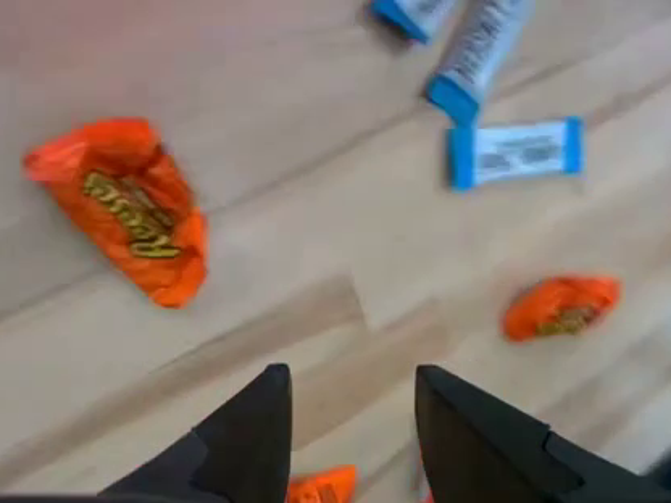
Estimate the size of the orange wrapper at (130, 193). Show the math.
Physical size ~ 7.3 cm
Opposite edges: (72, 132), (205, 271)
Size in the image = sqrt((205 - 72)**2 + (271 - 132)**2) = 192 px
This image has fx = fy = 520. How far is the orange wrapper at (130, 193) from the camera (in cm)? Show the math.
Distance from the camera = focal length * physical size / size in the image = 520 * 7.3 / 192 = 19.8 cm
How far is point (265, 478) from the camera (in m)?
0.075
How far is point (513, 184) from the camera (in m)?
0.310
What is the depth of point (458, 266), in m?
0.308
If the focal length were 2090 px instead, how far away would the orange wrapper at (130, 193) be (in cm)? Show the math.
Distance from the camera = focal length * physical size / size in the image = 2090 * 7.3 / 192 = 79.5 cm
